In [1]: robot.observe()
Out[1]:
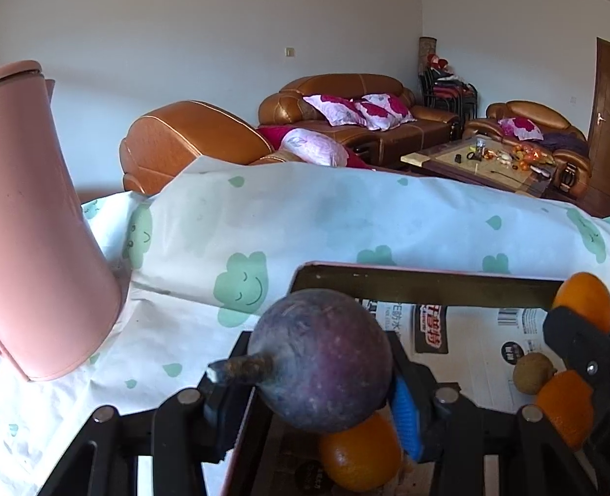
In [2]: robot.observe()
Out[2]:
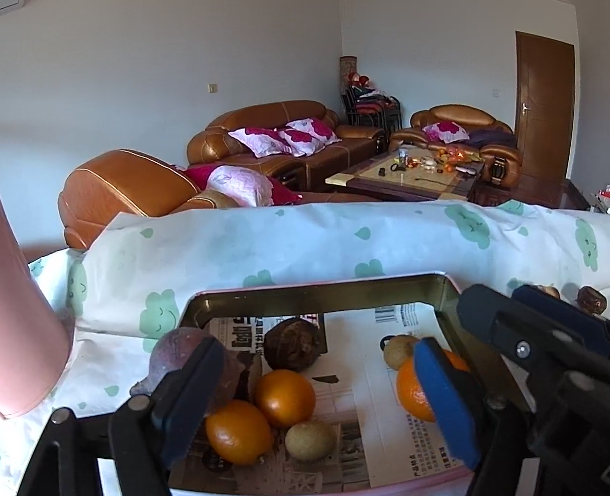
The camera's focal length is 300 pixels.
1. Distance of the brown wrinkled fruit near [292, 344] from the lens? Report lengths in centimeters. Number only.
19.8
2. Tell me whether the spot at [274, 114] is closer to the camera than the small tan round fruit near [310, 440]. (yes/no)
no
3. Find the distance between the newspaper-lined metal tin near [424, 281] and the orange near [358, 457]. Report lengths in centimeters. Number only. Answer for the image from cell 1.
11.4
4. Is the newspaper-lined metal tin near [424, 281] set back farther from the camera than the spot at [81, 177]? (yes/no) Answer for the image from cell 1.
no
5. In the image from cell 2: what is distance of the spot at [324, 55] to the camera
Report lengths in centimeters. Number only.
360.8
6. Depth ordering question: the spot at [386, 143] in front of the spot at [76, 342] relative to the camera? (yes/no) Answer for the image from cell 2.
no
